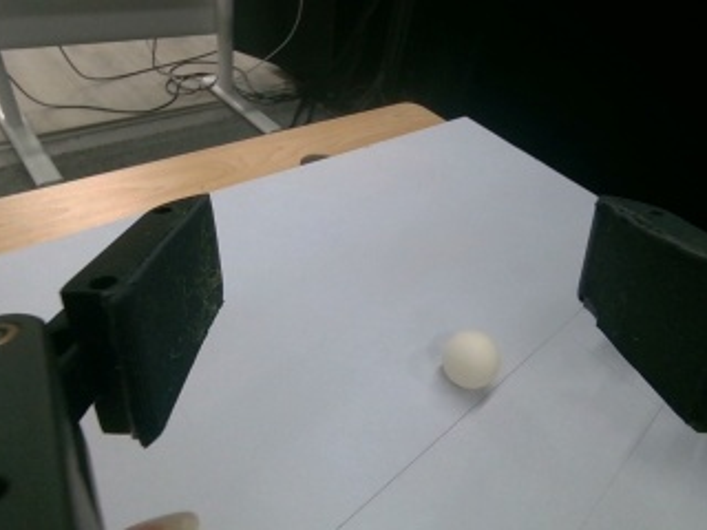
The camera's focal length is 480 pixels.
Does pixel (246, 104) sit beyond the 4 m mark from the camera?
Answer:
No.
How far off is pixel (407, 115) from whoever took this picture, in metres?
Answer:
0.713 m.
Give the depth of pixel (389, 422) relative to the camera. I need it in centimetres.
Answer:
31.0 cm.
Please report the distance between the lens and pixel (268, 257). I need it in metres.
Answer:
0.404 m.
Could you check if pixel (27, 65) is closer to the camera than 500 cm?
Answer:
Yes.
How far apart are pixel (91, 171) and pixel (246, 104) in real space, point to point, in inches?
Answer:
27.9 in.
